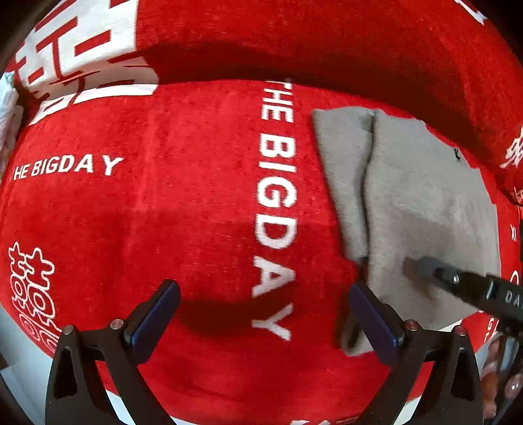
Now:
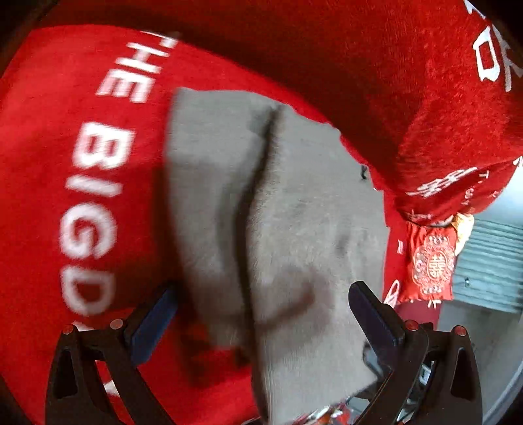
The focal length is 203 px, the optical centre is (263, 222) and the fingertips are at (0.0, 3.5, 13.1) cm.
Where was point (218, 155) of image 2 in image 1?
[349, 146]
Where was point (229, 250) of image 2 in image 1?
[359, 199]
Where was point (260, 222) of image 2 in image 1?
[374, 184]
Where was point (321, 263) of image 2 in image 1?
[430, 217]
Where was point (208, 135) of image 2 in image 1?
[339, 135]
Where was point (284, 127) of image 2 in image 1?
[379, 124]
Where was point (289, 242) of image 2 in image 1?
[400, 199]
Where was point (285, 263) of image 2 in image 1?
[400, 212]
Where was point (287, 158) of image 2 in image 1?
[386, 144]
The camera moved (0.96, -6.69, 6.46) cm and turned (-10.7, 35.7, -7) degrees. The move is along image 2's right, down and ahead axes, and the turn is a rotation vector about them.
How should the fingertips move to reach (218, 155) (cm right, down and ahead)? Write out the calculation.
Match in image 1: (349, 146)
Lens distortion: too large to triangulate
Depth: about 11.9 cm
Right of the camera: about -2.8 cm
Down from the camera: about -4.2 cm
From the fingertips = (right, down, depth) - fingertips = (-2.8, -4.2, 11.9) - (0.0, 3.5, 13.1) = (-2.8, -7.7, -1.2) cm
Between the fingers? no
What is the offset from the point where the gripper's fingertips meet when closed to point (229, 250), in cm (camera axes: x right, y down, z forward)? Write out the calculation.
Match in image 1: (359, 199)
Lens distortion: small
Corrected for the turn = (359, 199) rotated by (10.7, -35.7, 7) degrees = (231, 166)
Parallax in y = 166 - 250 = -84 px
Pixels from centre = 166 - 222 = -56 px
Depth = (focal length * move down - pixels from centre * move ahead) / parallax = (203 * (-6.69) - (-56) * 6.46) / (-84) = (-1358.07 - (-361.76)) / (-84) = -996.31 / (-84) = 11.9 cm
Right of the camera = (x - centre x) * depth / focal length = (229 - 263) * 11.9 / 203 = -2.0 cm
Down from the camera = (y - centre y) * depth / focal length = (250 - 222) * 11.9 / 203 = 1.6 cm
From the fingertips = (right, down, depth) - fingertips = (-2.0, 1.6, 11.9) - (0.0, 3.5, 13.1) = (-2.0, -1.9, -1.2) cm
Between the fingers? no
